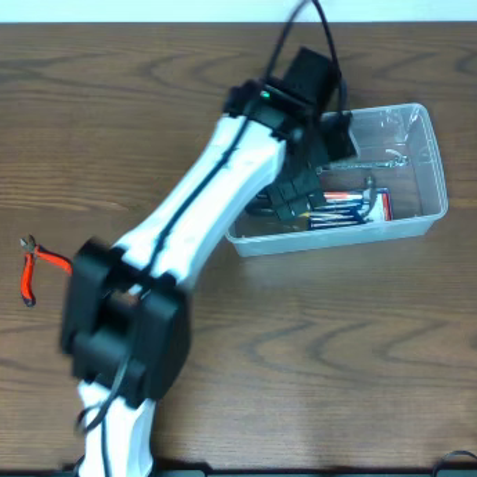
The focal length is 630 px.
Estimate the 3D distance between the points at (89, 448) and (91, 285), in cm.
22.4
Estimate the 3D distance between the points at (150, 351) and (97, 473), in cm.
23.0
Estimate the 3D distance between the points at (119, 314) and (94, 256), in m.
0.07
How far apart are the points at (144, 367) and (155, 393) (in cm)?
3.3
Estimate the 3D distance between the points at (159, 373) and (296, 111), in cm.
26.3
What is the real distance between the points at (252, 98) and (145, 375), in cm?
26.6
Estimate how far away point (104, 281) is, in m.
0.52
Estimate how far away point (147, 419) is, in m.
0.62
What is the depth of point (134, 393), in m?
0.51
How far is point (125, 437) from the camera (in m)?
0.58
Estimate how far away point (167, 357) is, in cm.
49.7
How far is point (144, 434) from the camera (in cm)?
63.3
